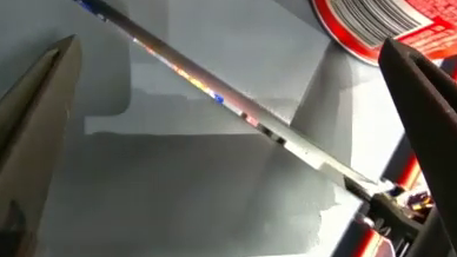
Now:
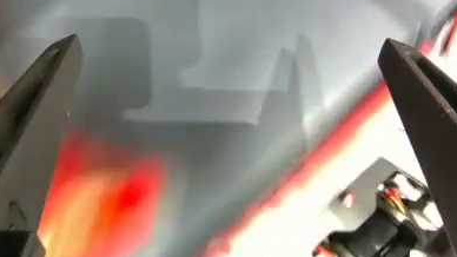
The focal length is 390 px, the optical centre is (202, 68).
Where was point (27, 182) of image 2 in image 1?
on the gripper
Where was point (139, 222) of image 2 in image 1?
out of view
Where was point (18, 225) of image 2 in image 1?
on the gripper
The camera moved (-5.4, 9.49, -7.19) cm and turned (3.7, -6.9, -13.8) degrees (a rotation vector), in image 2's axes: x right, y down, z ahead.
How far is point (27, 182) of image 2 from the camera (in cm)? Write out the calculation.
In image 1: it moves with the camera, so can't triangulate
Depth ~ 8.8 cm
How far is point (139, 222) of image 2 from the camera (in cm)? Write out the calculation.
In image 1: out of view, so can't triangulate
Depth ~ 17.6 cm
